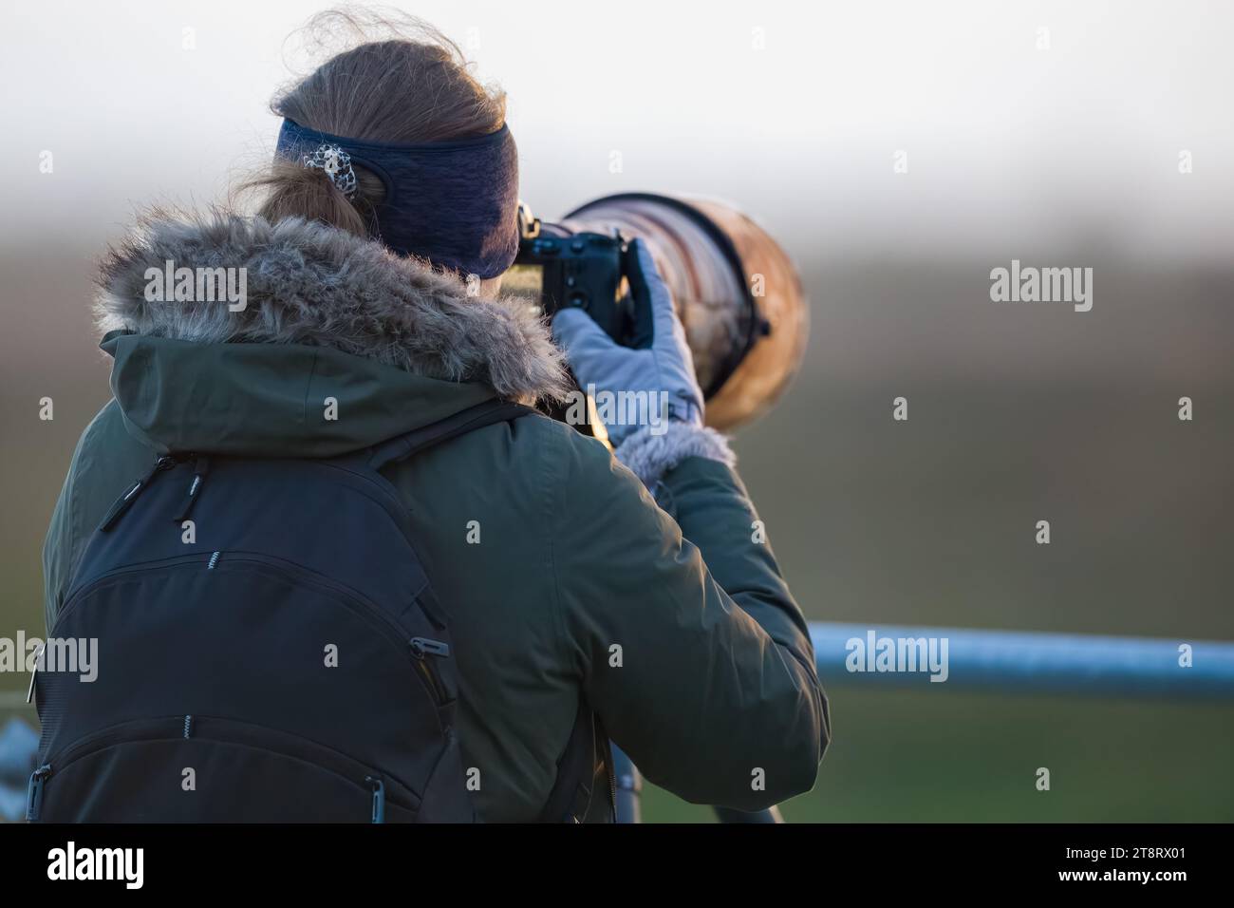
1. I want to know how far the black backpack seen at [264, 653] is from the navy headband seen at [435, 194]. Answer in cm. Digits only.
35
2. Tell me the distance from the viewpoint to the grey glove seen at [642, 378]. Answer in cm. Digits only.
152
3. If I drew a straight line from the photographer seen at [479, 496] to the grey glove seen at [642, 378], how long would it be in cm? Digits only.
31
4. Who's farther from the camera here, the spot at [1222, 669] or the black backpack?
spot at [1222, 669]
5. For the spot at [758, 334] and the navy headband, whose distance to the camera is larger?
spot at [758, 334]
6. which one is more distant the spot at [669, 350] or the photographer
spot at [669, 350]
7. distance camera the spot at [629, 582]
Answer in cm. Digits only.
124
